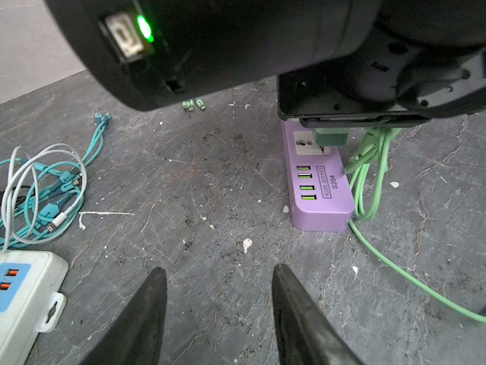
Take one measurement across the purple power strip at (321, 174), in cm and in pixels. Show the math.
Actual size ~ 5.2 cm
Opposite edges: (287, 178), (344, 172)
Size in the image = sqrt((344 - 287)**2 + (178 - 172)**2) = 57 px
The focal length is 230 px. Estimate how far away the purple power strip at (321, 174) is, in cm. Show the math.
Depth = focal length * actual size / size in the image = 230 * 5.2 / 57 = 21.0 cm
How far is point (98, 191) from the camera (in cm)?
28.9
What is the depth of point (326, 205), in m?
0.20
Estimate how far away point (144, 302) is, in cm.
7.2
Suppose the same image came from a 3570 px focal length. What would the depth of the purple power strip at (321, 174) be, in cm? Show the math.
Depth = focal length * actual size / size in the image = 3570 * 5.2 / 57 = 325.7 cm
